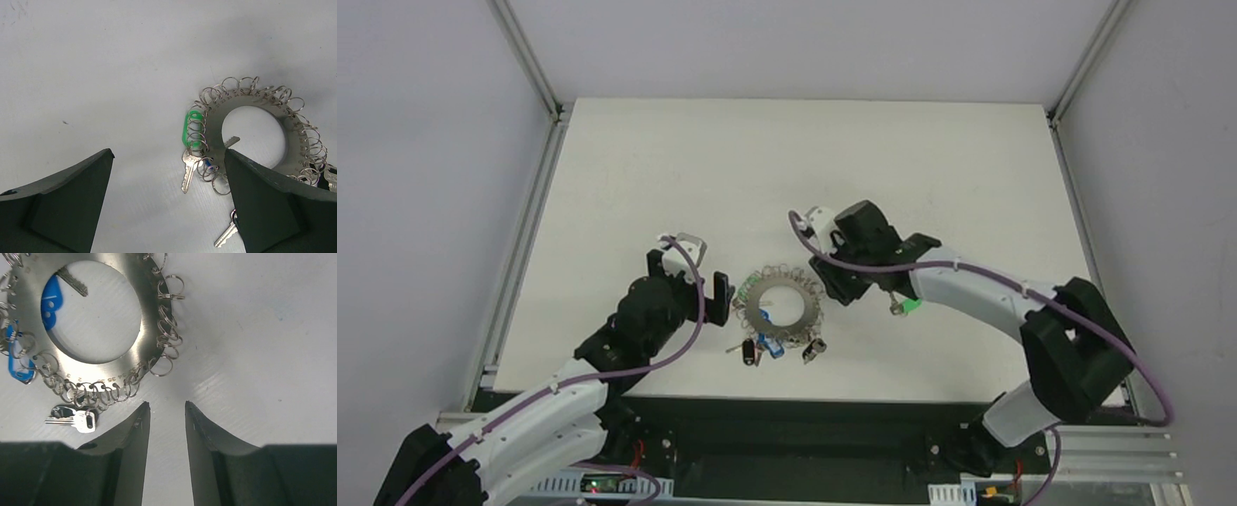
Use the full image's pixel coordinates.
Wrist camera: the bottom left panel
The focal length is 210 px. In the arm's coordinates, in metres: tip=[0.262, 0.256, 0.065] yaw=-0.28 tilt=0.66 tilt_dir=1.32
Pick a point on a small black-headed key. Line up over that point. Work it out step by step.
Small black-headed key: at (74, 416)
Going straight down, the gripper lands at: (168, 388)
Error right in the picture ≈ -0.097 m
Error up in the picture ≈ -0.030 m
Picture right, in the arm's axes = (cos(yaw), sin(yaw)) = (cos(-0.28), sin(-0.28)) = (0.961, -0.276)
Picture up, in the arm's axes = (-sin(yaw), cos(yaw)) = (0.276, 0.961)
Move = error right · picture right + error up · picture up = -0.097 · (0.961, -0.276) + (-0.030) · (0.276, 0.961) = (-0.101, -0.002) m
Goal = tip + move = (0.262, 0.256) + (-0.101, -0.002) = (0.161, 0.254) m
Length of the move = √((-0.101)² + (-0.002)²) = 0.101 m
Lined up before moving (within 0.02 m)? 0.101 ≥ 0.02, so no
